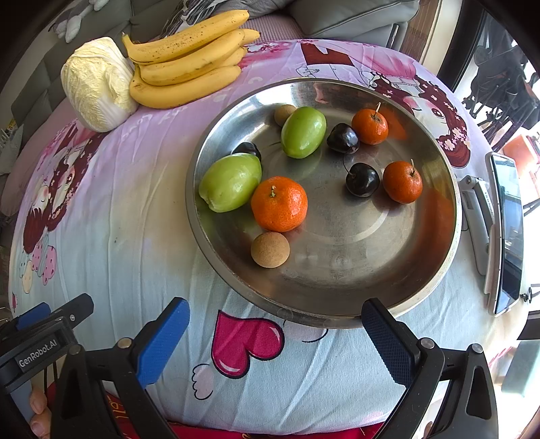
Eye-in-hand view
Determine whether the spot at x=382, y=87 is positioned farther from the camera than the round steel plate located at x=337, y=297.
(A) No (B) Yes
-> B
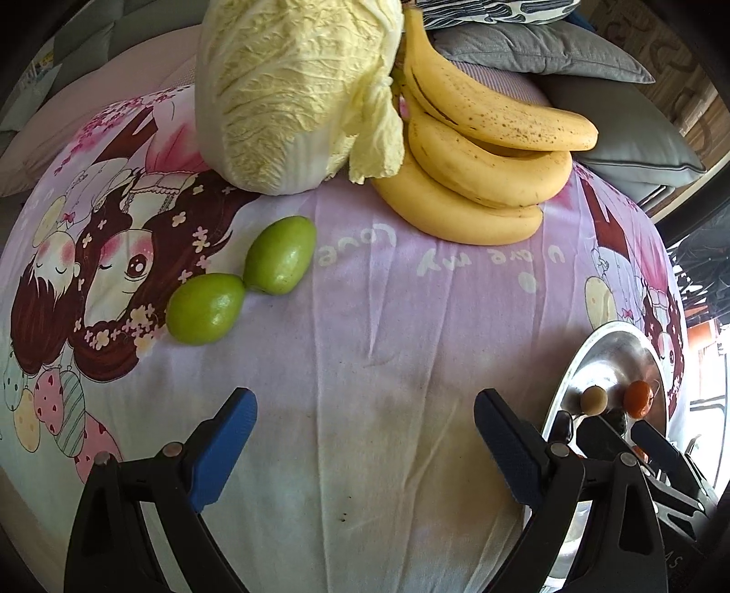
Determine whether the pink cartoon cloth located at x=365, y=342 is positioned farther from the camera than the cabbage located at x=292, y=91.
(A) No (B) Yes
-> B
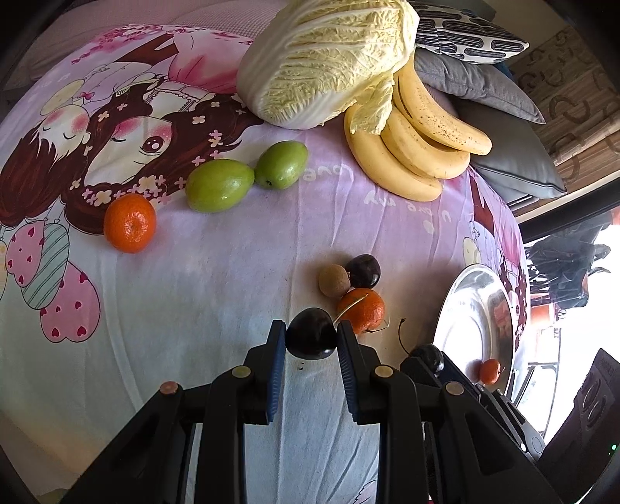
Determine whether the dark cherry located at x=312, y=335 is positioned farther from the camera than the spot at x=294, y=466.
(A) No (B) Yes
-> A
